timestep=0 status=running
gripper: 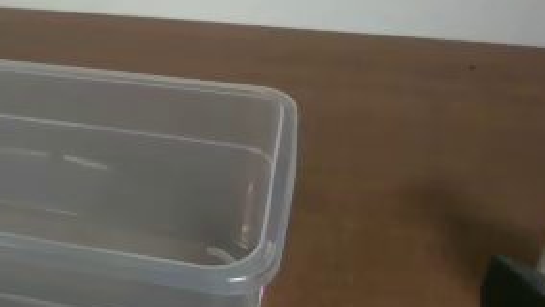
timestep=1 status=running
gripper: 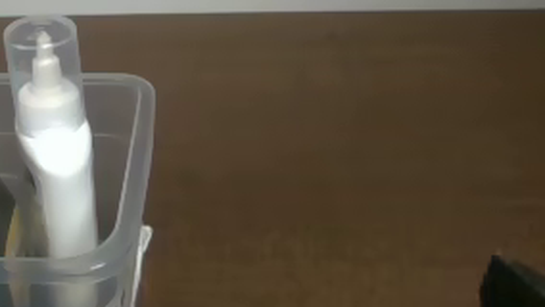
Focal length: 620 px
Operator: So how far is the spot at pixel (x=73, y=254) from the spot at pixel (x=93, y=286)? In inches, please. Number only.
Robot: 2.3
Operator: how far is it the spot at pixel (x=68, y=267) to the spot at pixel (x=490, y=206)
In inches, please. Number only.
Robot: 10.8
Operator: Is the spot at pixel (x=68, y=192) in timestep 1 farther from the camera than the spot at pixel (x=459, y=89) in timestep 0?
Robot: No
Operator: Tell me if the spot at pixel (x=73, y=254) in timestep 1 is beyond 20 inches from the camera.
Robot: No
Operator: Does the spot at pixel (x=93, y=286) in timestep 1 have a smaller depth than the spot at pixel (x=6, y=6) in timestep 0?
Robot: Yes
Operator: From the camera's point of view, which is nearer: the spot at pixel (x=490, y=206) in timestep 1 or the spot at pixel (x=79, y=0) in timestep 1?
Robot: spot at pixel (x=490, y=206) in timestep 1
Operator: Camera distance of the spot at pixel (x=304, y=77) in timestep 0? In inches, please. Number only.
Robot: 21.4
